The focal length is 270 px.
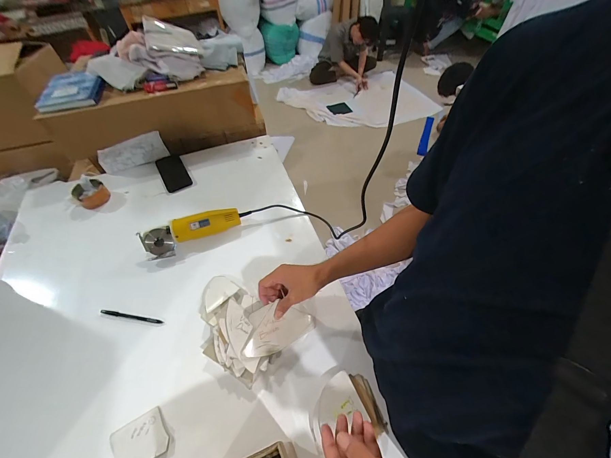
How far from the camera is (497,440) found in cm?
24.6

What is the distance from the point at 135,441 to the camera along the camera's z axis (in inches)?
18.15

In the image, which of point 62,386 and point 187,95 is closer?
point 62,386

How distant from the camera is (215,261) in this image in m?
0.686

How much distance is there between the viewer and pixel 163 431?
47.1 cm

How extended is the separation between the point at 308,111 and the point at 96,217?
2.326m

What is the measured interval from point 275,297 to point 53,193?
77.0 cm

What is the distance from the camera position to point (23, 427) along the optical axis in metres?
0.489

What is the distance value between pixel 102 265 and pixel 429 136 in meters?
2.154

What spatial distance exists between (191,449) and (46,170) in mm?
1312

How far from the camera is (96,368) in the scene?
1.809ft

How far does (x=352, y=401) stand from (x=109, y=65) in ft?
3.976

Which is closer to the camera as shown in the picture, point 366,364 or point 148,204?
point 366,364

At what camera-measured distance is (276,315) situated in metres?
0.530

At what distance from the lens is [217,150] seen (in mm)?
936

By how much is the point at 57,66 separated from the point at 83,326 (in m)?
1.280

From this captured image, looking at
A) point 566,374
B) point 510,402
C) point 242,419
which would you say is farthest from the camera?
point 242,419

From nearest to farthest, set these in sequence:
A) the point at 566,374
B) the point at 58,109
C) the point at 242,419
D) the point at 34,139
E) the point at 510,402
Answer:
1. the point at 566,374
2. the point at 510,402
3. the point at 242,419
4. the point at 58,109
5. the point at 34,139

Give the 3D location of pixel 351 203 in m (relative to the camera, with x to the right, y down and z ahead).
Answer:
(0.390, -0.215, 2.291)

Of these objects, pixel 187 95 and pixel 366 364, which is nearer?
pixel 366 364

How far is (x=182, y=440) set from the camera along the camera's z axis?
46.8 centimetres

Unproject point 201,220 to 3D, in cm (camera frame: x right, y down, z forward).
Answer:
(-26.5, -2.2, 69.4)

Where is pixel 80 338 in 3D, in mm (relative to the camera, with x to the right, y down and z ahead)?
(-473, 231, 576)
